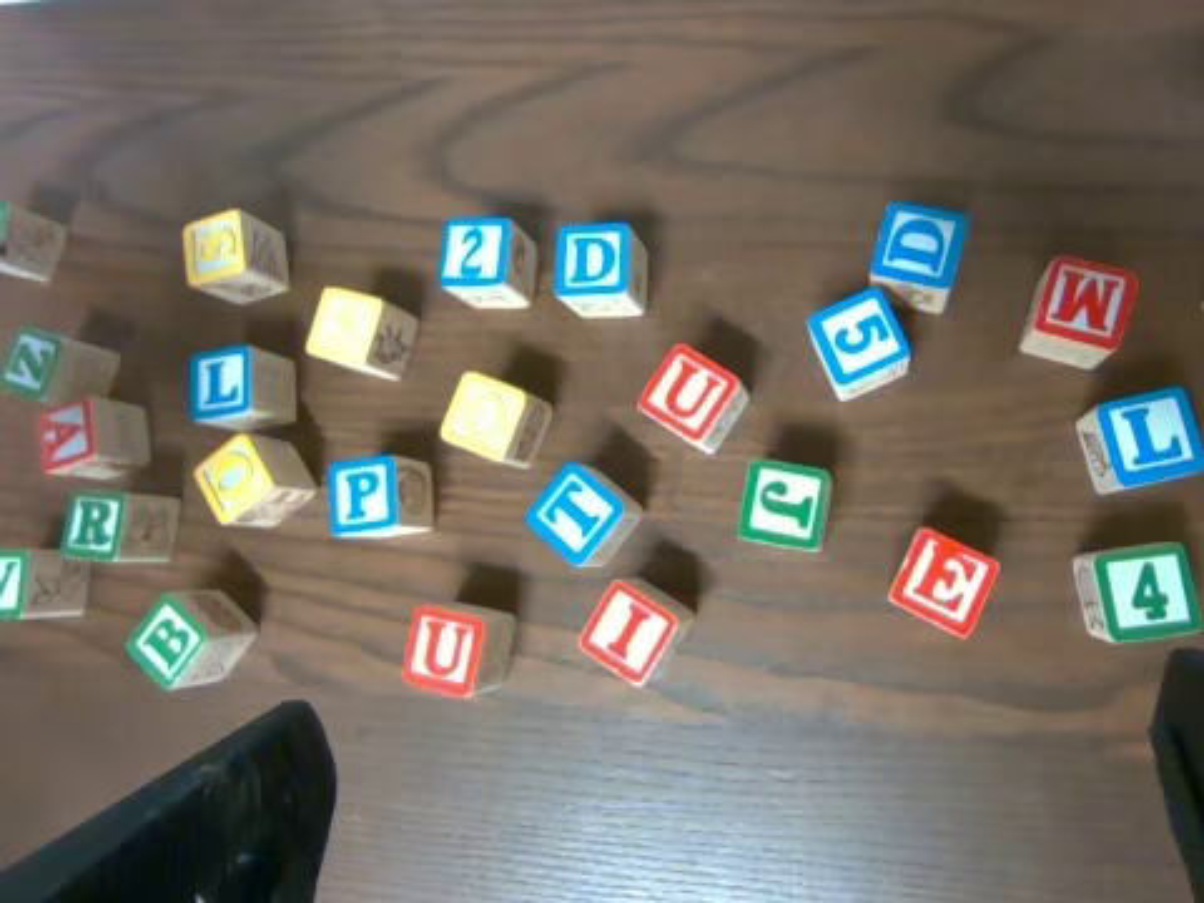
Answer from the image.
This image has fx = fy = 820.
When swapping the light-wood cube near (257, 485) and the red-lettered cube near (941, 588), which object travels toward the right of the frame: the red-lettered cube near (941, 588) or the light-wood cube near (257, 485)?
Answer:
The light-wood cube
If this image loads line by line from the bottom up, which of the red-lettered cube near (941, 588) or the yellow-faced cube near (362, 329) appears on screen first?
Answer:
The red-lettered cube
If a scanner read this picture from top to bottom, which of the red-lettered cube near (941, 588) or the yellow-faced cube near (362, 329) would get scanned last?
Answer:
The red-lettered cube
In image pixel coordinates, with x growing rightward, does the red-lettered cube near (941, 588) have a smaller x value than the yellow-faced cube near (362, 329)?
Answer:
No
Which side of centre, left or right, is the only one the light-wood cube near (257, 485) is absent from?
Answer:
Right
